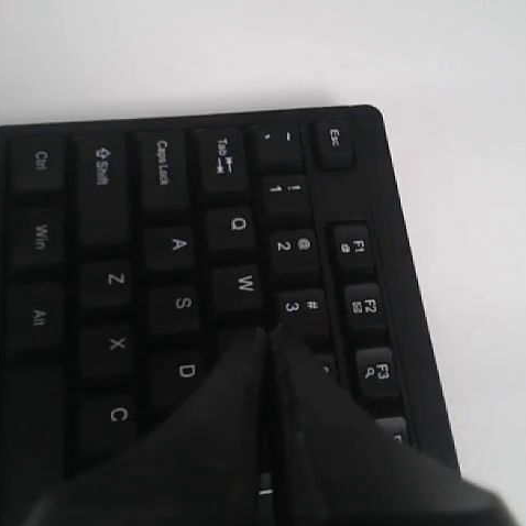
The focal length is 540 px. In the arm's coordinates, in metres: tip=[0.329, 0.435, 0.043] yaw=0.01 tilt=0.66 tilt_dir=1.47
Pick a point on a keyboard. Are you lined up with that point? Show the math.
Keyboard: pixel (118, 244)
Spot straight below the gripper: (247, 399)
Error right in the picture ≈ -0.042 m
Error up in the picture ≈ 0.043 m
Picture right, in the arm's axes = (cos(yaw), sin(yaw)) = (cos(0.01), sin(0.01)) = (1.000, 0.010)
Picture up, in the arm's axes = (-sin(yaw), cos(yaw)) = (-0.010, 1.000)
Move = error right × picture right + error up × picture up = -0.042 × (1.000, 0.010) + 0.043 × (-0.010, 1.000) = (-0.042, 0.043) m
Goal = tip + move = (0.329, 0.435) + (-0.042, 0.043) = (0.287, 0.478) m
Length of the move = √((-0.042)² + 0.043²) = 0.060 m
Lined up (within 0.02 m)? 0.060 ≥ 0.02, so no
